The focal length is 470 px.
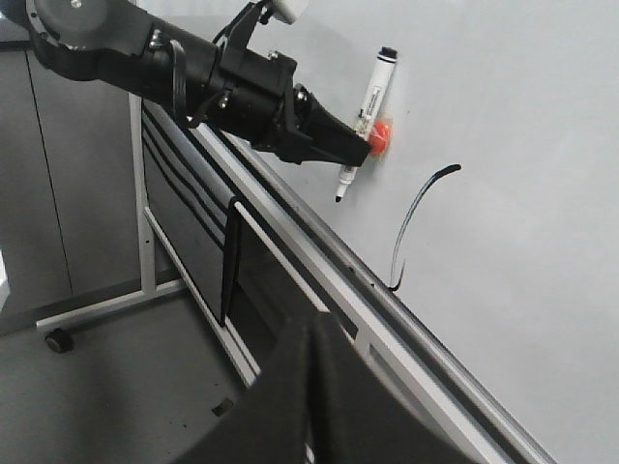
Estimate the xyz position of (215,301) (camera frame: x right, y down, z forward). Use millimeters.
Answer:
(-177, 143, 857)

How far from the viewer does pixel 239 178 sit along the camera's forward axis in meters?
0.641

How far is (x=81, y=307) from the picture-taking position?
1.293 meters

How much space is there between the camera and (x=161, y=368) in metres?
1.257

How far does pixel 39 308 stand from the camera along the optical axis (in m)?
1.218

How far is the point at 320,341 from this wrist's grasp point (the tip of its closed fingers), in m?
0.024

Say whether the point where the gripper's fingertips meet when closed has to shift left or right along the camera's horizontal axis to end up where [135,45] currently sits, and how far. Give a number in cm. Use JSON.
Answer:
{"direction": "left", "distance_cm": 11.4}

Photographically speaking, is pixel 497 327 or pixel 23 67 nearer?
pixel 497 327

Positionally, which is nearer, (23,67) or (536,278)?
(536,278)

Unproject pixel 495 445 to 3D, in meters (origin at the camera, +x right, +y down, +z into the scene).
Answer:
(0.150, 0.183, 0.393)

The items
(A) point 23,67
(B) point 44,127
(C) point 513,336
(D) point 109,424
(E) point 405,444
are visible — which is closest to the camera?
(E) point 405,444

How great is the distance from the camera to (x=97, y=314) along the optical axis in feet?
4.334

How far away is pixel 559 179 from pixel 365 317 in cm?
25.0

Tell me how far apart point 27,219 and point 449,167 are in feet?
3.308

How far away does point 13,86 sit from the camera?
34.41 inches

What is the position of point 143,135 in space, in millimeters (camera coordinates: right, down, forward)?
(-350, -178, 980)

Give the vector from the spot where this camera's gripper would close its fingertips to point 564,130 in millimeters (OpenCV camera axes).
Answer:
(143, -85, 157)

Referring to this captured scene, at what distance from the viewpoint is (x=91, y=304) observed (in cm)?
130.1

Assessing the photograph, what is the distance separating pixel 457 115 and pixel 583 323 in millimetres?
156

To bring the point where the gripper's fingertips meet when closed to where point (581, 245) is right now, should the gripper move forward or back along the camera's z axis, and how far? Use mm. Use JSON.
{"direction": "forward", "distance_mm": 164}

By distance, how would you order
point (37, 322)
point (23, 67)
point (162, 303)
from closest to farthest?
1. point (23, 67)
2. point (37, 322)
3. point (162, 303)

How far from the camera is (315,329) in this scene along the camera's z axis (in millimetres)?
101

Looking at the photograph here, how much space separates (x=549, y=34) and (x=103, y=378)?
1260 millimetres

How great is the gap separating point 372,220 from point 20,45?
76.4 cm

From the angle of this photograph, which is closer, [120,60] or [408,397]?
[120,60]

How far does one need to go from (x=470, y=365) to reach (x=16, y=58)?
0.903 metres

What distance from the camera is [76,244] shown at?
1.153 meters
